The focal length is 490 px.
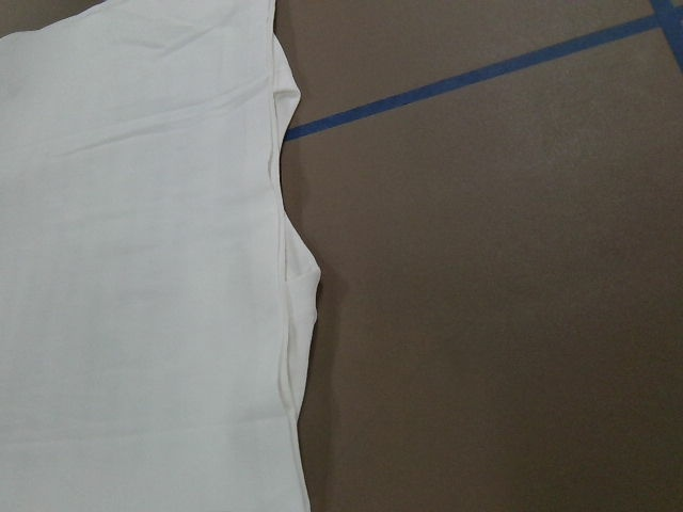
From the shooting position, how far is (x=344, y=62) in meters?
0.35

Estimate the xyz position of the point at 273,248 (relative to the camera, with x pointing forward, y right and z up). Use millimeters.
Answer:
(313, -44, 4)

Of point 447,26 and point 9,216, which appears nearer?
point 447,26

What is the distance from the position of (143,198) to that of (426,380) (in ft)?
0.82

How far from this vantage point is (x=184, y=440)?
29.1 centimetres

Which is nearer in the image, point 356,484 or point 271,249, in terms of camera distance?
point 356,484

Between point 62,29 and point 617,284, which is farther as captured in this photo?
point 62,29

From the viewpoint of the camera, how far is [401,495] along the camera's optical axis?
24.0 centimetres

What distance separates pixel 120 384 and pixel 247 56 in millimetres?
261

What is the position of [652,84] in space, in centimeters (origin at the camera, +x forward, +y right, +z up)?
(27.0, 17.0, 9.3)

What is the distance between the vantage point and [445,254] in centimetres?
27.6

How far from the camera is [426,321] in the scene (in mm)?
267

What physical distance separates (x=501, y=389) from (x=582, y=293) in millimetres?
62

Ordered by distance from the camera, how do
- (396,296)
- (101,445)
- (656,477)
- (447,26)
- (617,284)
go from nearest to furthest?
(656,477) < (617,284) < (396,296) < (101,445) < (447,26)

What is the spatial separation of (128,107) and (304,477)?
0.34 metres

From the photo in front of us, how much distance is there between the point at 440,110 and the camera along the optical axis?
0.31m

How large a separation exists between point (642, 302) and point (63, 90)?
0.50m

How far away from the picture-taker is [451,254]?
275 millimetres

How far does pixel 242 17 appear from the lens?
1.349 ft

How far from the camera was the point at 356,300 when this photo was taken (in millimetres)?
285

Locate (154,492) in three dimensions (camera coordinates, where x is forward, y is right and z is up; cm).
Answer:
(28.6, -10.9, -13.8)

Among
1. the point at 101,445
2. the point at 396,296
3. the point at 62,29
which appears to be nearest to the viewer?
the point at 396,296

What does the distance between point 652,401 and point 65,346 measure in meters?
0.36
